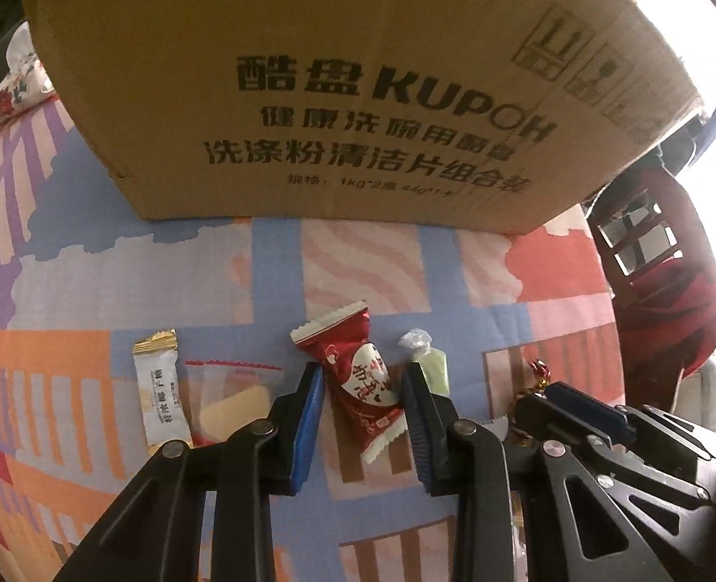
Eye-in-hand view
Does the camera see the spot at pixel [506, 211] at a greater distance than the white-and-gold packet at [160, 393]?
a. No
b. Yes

b

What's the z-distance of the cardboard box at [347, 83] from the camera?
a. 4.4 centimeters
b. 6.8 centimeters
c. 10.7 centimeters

b

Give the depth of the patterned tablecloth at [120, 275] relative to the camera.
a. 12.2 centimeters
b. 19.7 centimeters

a

